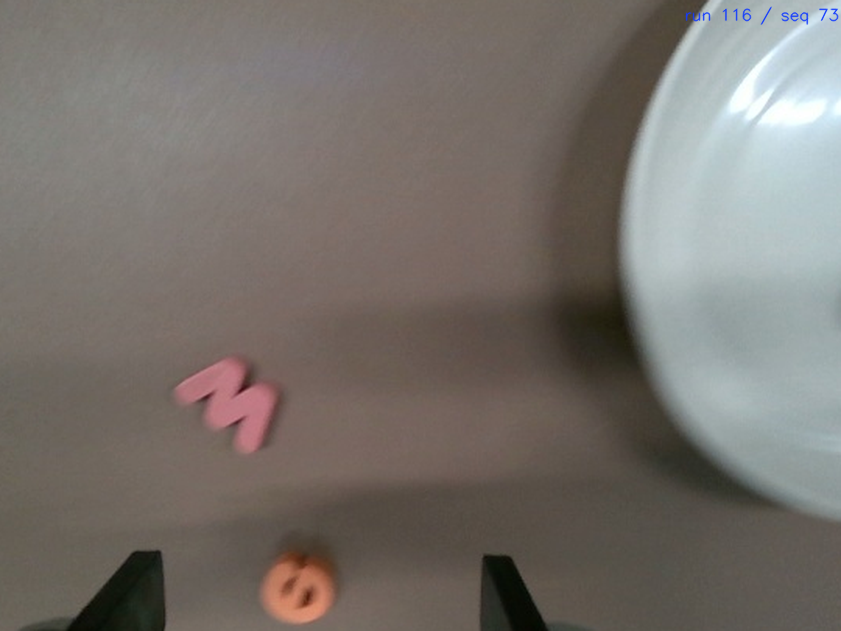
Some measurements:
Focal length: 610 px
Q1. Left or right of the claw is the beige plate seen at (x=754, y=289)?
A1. right

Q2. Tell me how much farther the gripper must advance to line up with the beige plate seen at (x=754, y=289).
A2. about 1.7 in

